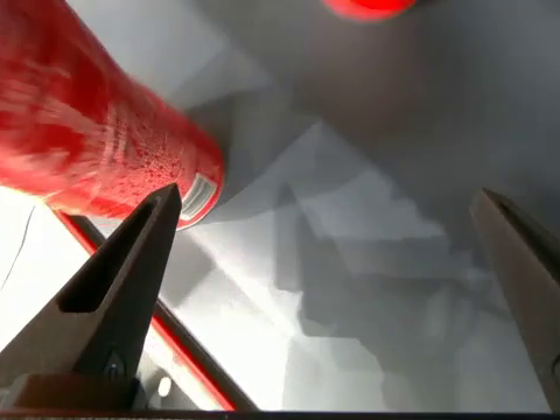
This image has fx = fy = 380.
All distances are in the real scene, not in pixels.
Q: How far does the point at [320, 120] sit from the point at [446, 49]?
A: 9.3cm
Q: How far does the point at [438, 116] sit from the point at [193, 22]?
A: 18.3cm
Q: How far does the point at [201, 46] sit from the point at [510, 327]?
A: 26.7cm
Q: what depth is the point at [446, 49] at
A: 23.8cm
Q: How far is the point at [320, 120] beyond the point at [510, 327] as seen from the camera?
A: 4.0cm
Q: By what amount is the point at [193, 22] deeper than the point at [438, 116]?
A: 4.0cm
